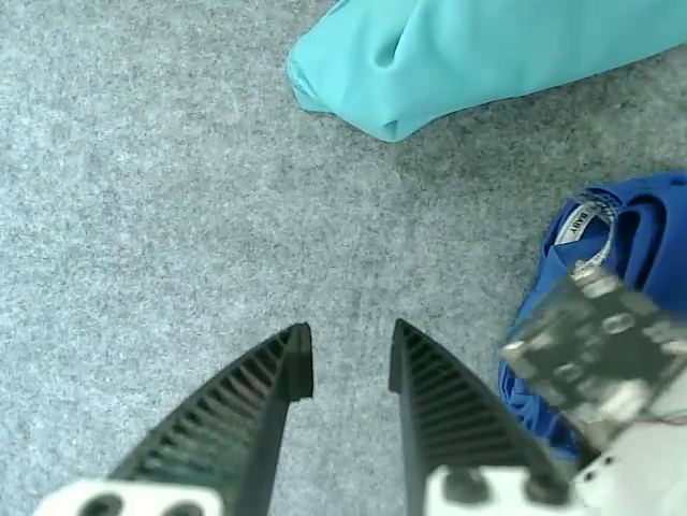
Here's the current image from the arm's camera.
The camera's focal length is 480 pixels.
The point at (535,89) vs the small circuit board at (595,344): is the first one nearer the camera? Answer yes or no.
no

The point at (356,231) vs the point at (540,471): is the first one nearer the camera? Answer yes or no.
no

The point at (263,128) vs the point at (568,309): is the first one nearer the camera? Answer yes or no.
no

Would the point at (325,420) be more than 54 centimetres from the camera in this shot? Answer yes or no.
no

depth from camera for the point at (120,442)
about 28.3 centimetres

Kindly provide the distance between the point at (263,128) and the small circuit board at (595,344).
about 19.8 centimetres

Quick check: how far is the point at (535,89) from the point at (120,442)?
about 29.4 centimetres

